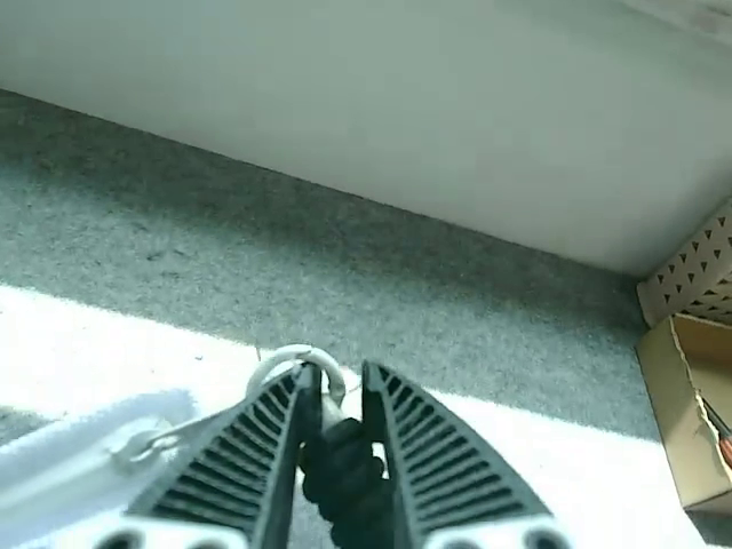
- Say how far the spot at (488, 484) is from the spot at (208, 456). (in meters)
- Roughly 0.049 m.
- distance camera the spot at (460, 476)
(in meters)
- It's about 0.087 m away.
- How much further from the camera does the spot at (493, 329) appear to be than the spot at (78, 237)? (in meters)
- 0.077 m.
